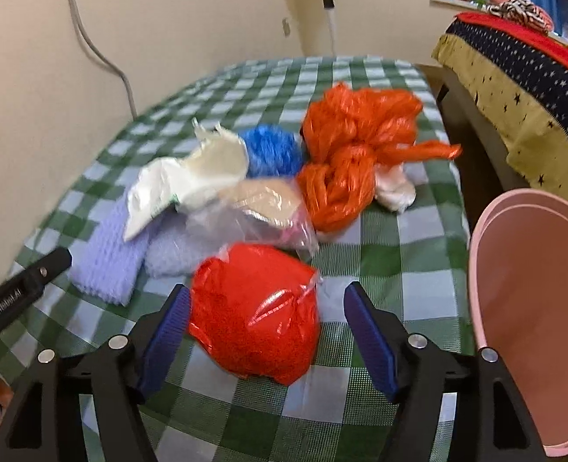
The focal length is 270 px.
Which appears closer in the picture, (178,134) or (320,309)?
(320,309)

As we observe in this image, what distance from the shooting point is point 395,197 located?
188mm

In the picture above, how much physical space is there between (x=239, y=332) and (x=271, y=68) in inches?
20.68

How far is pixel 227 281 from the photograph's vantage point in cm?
14.1

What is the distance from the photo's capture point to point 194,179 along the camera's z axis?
0.692 ft

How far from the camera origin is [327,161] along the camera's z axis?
0.660 ft

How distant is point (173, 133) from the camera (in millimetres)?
346

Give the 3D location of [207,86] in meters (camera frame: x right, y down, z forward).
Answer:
(-0.151, -0.293, 0.478)

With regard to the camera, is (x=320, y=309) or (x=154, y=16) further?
(x=154, y=16)

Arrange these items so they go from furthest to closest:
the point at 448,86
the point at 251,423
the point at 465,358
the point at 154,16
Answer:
1. the point at 448,86
2. the point at 154,16
3. the point at 251,423
4. the point at 465,358

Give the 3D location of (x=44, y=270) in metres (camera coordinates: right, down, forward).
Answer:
(-0.171, 0.031, 0.136)

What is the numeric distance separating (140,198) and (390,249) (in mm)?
212

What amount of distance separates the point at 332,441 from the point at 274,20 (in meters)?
1.282

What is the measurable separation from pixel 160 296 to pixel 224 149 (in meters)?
0.122

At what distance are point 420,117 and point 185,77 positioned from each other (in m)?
0.499

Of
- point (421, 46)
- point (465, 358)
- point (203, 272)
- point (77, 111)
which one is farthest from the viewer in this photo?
point (421, 46)

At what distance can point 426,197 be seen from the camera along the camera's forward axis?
0.625ft

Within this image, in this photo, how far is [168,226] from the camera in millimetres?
198

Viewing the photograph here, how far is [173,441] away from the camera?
10.8 cm

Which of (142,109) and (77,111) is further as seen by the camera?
(142,109)

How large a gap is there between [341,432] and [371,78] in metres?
0.454

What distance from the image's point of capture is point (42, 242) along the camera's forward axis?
0.220m

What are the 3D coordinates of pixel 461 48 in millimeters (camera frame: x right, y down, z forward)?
(604, -590, 593)
